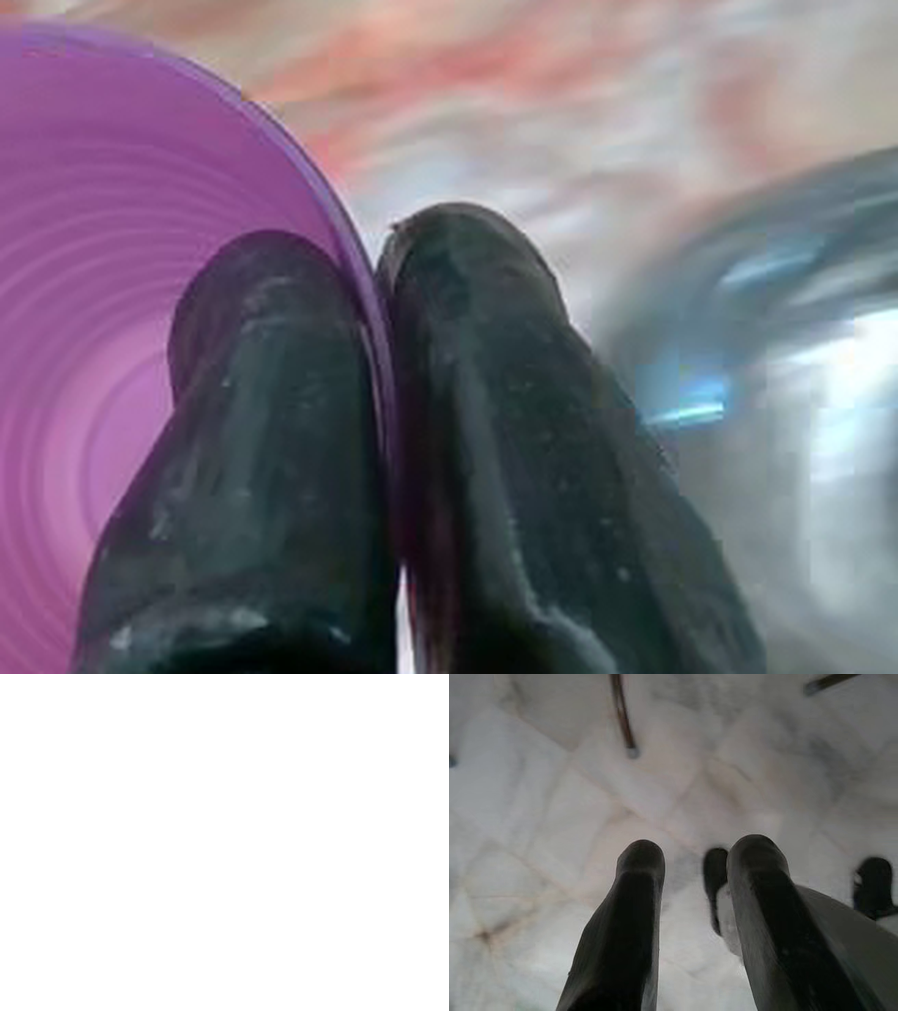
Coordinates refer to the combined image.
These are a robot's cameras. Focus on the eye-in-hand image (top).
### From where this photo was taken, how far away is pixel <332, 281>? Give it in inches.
3.3 in or so.

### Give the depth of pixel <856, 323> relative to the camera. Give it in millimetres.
It's roughly 211 mm from the lens.

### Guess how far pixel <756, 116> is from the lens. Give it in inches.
The depth is 13.4 in.

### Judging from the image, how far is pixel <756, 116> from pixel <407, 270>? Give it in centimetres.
It comes to 27.6 cm.

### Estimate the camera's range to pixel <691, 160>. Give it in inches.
About 12.9 in from the camera.

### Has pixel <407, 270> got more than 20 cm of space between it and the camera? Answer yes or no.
No.

